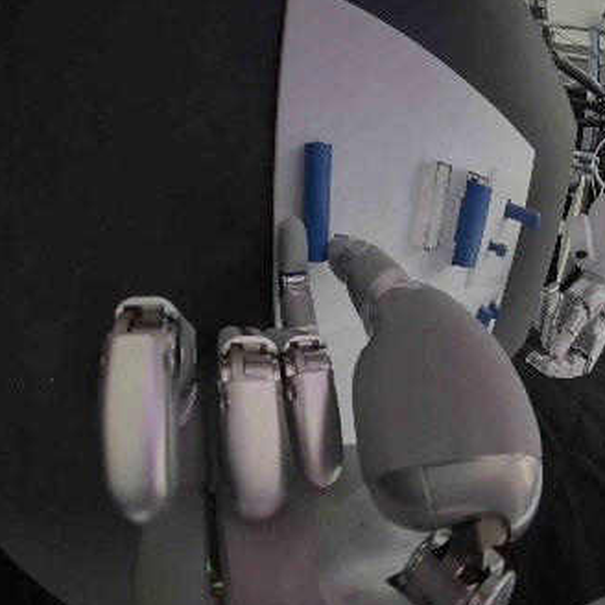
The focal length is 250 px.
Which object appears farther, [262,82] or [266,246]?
[266,246]

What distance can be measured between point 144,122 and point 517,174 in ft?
1.24

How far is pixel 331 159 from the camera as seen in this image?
0.12 m

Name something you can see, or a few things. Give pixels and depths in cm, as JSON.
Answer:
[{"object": "board", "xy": [386, 104], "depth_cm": 13.1}]

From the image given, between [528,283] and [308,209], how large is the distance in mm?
543

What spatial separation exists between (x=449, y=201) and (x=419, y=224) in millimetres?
30

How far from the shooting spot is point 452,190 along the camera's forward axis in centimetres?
16.3

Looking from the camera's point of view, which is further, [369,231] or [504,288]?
[504,288]

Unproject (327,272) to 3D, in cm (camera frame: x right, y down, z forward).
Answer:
(1.5, -1.5, 15.2)

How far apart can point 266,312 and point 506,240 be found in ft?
1.03

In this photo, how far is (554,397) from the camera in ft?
2.36

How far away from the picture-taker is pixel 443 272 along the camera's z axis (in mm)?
212

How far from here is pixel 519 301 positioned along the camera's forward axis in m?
0.39

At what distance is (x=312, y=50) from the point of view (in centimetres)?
10.3

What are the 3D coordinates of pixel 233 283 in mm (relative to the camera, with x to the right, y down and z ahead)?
(-38, -8, 133)

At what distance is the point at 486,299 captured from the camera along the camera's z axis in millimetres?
276

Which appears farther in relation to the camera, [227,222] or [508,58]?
[508,58]

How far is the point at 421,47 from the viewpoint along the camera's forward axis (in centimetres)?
12.4
